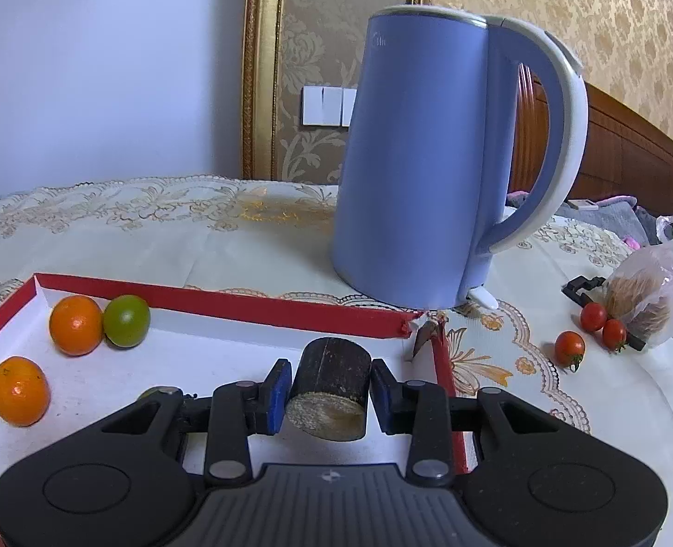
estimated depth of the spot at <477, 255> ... 9.8 inches
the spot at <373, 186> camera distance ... 9.8 inches
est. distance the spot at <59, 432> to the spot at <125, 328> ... 3.3 inches
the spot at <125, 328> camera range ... 7.5 inches
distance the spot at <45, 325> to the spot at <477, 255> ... 13.9 inches
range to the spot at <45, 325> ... 8.1 inches
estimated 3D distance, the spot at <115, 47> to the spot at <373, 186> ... 32.0 inches
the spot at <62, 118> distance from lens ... 24.4 inches
